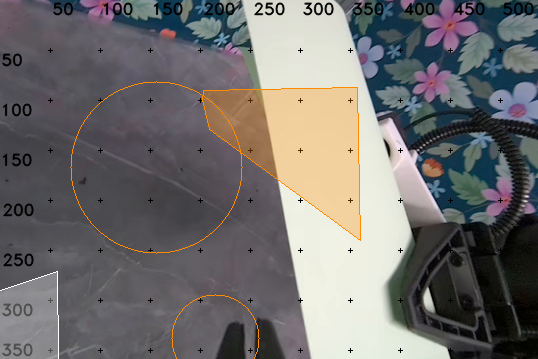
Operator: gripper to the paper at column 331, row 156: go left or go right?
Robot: right
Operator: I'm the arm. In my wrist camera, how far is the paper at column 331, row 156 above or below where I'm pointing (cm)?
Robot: up: 0.6 centimeters
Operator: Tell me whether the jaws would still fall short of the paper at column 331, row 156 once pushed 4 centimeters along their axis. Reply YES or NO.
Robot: YES
